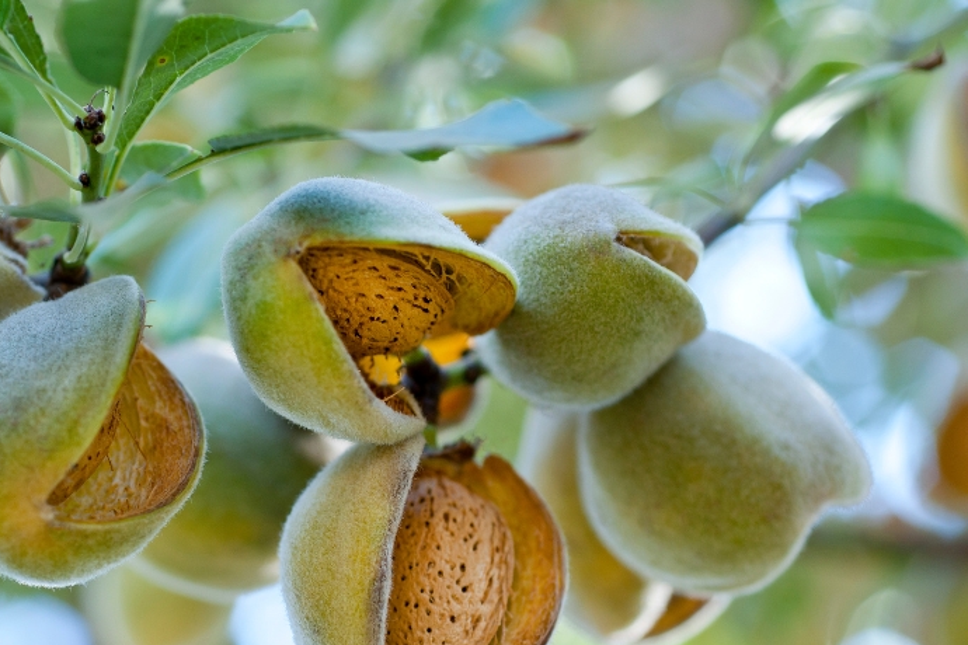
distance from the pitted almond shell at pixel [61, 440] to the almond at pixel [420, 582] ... 6 cm
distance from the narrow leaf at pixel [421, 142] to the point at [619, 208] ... 3 cm
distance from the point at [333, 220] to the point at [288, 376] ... 2 cm
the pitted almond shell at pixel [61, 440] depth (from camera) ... 19 cm
